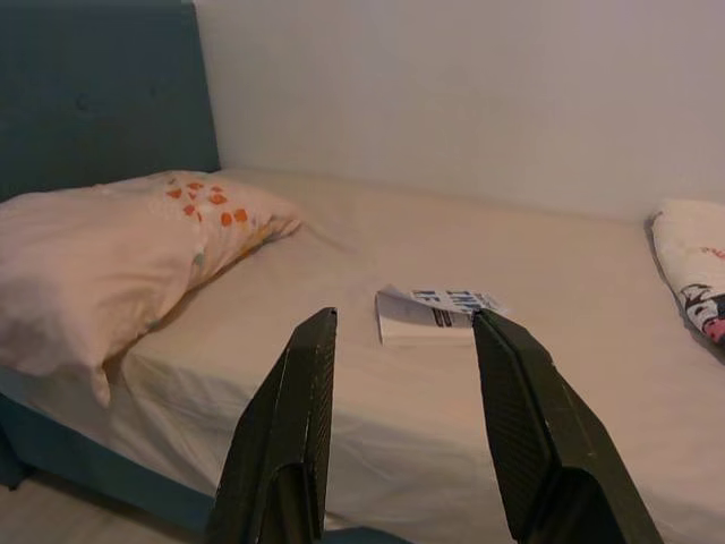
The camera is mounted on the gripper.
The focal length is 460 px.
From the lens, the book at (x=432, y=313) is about 745 mm away.
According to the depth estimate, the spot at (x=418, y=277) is 872 mm from the camera.
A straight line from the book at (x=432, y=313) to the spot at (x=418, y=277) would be 139 mm long.
